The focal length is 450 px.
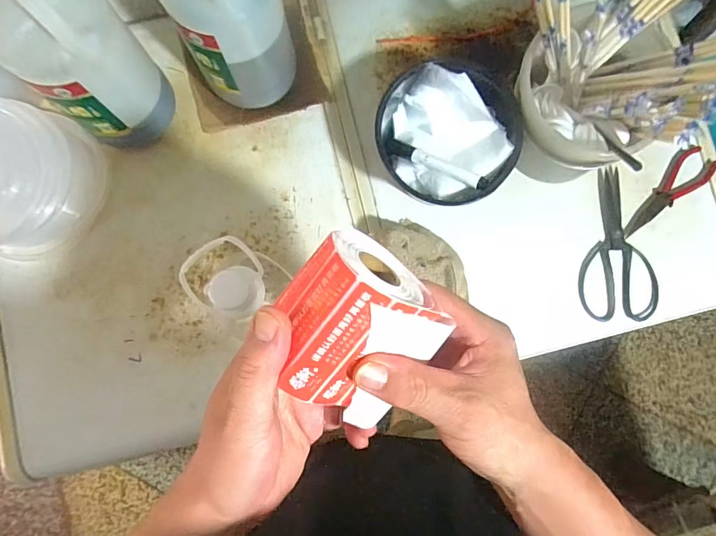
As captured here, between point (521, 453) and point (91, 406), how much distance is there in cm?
51.4

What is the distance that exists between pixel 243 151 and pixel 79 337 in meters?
0.300

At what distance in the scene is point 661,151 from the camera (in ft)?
1.910

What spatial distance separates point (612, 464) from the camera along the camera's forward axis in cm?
126.7

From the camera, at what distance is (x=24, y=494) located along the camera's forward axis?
1.435 meters

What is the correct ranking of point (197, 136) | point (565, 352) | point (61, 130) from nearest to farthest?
point (61, 130)
point (197, 136)
point (565, 352)

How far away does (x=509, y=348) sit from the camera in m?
0.263

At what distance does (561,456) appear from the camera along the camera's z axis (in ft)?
0.855

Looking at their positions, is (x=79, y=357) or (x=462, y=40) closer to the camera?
(x=79, y=357)

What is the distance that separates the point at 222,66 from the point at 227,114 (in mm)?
95

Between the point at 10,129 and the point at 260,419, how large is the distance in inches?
18.57

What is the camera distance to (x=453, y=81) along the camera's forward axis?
52.3 cm

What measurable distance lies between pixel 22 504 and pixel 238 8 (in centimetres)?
167.8

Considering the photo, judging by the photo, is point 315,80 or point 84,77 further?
point 315,80

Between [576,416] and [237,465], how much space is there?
1339 millimetres

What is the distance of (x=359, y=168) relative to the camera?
59.5 centimetres

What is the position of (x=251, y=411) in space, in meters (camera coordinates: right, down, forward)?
(-0.052, 0.073, 0.224)

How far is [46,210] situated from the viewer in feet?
1.690

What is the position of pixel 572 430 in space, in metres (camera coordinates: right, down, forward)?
(0.654, 0.497, 1.285)

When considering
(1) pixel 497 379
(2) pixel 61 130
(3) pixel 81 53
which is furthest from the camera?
(2) pixel 61 130

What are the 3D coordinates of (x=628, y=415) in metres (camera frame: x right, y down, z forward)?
(0.831, 0.453, 1.285)

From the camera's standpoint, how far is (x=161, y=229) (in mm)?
577

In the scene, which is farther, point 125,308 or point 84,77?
point 125,308
